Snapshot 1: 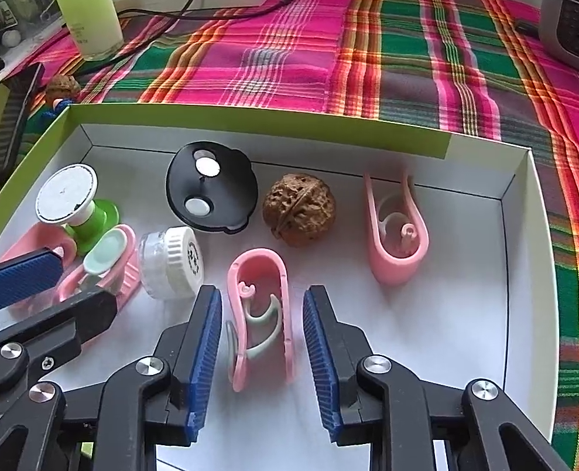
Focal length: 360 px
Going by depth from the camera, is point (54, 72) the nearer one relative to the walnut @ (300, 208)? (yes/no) No.
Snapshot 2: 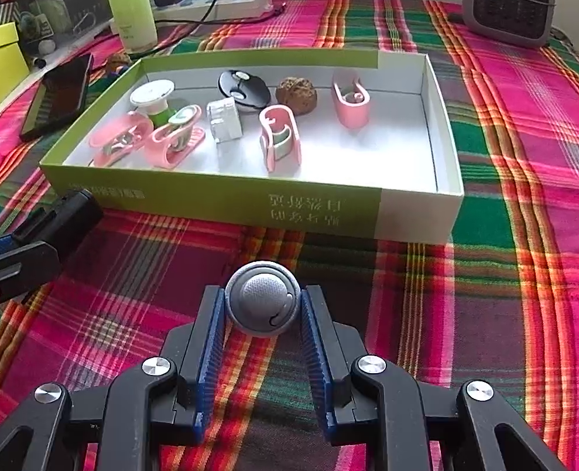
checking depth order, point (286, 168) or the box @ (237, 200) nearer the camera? The box @ (237, 200).
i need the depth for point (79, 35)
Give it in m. Approximately 0.500 metres.
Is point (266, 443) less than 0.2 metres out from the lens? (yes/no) Yes.
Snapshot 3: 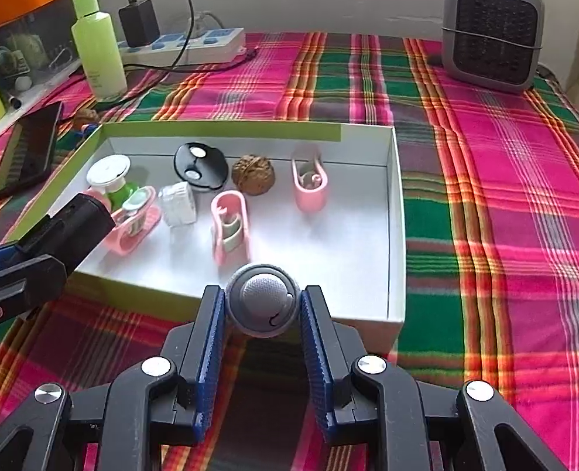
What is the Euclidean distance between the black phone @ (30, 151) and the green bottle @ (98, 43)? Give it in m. Approximately 0.147 metres.
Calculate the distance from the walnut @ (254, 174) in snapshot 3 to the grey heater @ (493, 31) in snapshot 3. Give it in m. Approximately 0.303 metres.
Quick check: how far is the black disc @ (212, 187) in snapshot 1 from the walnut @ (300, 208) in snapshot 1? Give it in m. Approximately 0.042 metres.
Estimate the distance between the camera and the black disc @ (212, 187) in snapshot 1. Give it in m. Approximately 0.150 metres.
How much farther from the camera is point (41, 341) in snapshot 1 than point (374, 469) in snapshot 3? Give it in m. 0.035 metres.
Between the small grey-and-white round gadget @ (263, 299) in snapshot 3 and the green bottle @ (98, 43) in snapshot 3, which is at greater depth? The green bottle.
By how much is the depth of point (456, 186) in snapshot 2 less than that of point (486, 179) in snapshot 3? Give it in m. 0.094 metres.
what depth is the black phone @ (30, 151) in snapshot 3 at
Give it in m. Approximately 0.302 metres.
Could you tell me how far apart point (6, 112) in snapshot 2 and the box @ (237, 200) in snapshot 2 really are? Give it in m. Approximately 0.398 metres.
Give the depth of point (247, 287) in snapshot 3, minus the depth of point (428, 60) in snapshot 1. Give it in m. -0.101 metres.
